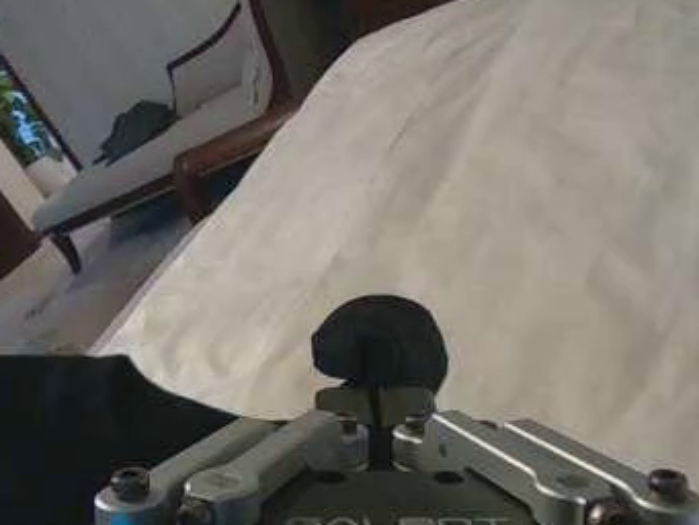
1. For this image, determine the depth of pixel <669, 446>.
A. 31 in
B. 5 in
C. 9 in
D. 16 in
D
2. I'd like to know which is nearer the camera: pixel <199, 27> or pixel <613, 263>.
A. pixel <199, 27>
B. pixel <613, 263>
B
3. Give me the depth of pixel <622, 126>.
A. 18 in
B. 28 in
B
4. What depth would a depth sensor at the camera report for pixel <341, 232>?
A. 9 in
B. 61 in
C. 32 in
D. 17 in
C
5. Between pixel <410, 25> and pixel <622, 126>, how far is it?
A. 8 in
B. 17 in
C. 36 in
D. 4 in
C
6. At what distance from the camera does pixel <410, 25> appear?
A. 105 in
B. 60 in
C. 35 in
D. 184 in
B
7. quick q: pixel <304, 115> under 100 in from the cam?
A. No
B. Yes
B
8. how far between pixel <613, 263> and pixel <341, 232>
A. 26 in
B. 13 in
B
